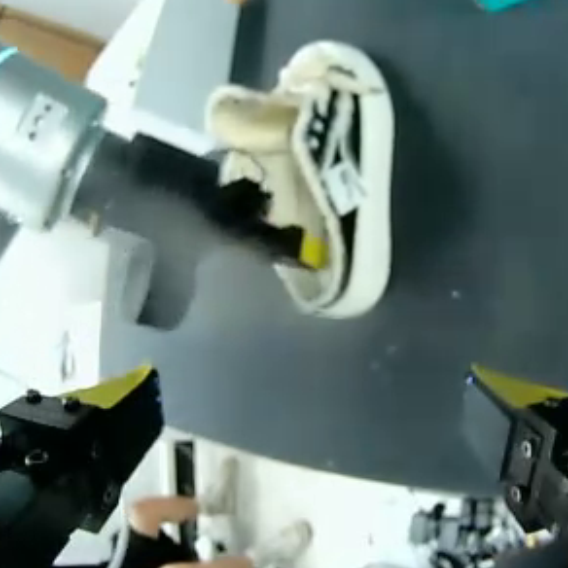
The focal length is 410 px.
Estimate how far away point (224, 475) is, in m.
1.395
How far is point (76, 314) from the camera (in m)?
1.296
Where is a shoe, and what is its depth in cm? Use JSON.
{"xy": [316, 139], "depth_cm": 29.8}
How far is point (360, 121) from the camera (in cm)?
33.3
